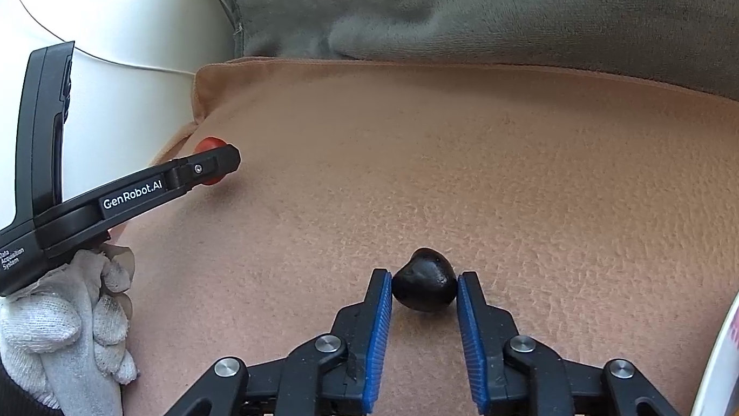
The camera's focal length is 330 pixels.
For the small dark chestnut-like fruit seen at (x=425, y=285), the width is 2.2 centimetres.
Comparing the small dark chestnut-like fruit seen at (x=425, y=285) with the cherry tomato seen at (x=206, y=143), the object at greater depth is the cherry tomato.
